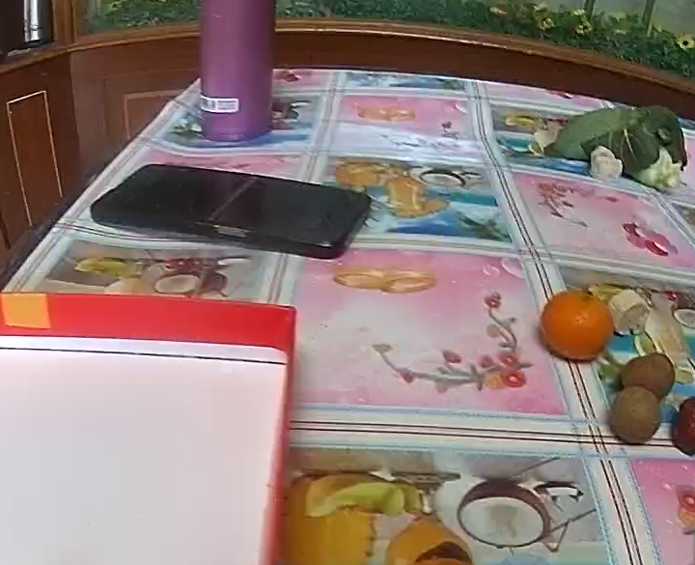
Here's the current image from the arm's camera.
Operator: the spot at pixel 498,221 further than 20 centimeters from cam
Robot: Yes
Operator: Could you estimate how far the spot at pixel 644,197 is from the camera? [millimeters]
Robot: Approximately 464 millimeters
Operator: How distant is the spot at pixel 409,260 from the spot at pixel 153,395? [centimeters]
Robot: Approximately 16.4 centimeters
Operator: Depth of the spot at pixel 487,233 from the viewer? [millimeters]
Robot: Approximately 368 millimeters
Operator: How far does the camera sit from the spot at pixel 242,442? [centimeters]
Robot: Approximately 21.1 centimeters
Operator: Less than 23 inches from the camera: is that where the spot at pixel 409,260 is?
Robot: Yes
